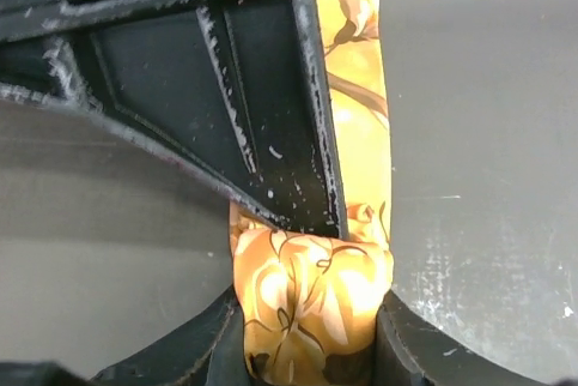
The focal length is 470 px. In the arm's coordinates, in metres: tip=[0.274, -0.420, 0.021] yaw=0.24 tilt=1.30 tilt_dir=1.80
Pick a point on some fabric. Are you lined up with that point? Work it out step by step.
Fabric: at (309, 290)
Where the gripper would land, going straight down: (309, 287)
Gap right in the picture ≈ -0.001 m
Gap up in the picture ≈ -0.011 m
Picture right, in the arm's axes = (cos(yaw), sin(yaw)) = (cos(0.24), sin(0.24)) = (0.971, 0.238)
Picture up, in the arm's axes = (-sin(yaw), cos(yaw)) = (-0.238, 0.971)
Move = gap right × picture right + gap up × picture up = -0.001 × (0.971, 0.238) + (-0.011) × (-0.238, 0.971) = (0.002, -0.011) m
New position = tip + move = (0.274, -0.420) + (0.002, -0.011) = (0.276, -0.431) m
Distance to move = √(0.002² + (-0.011)²) = 0.011 m
Lined up (within 0.02 m)? 0.011 < 0.02, so yes
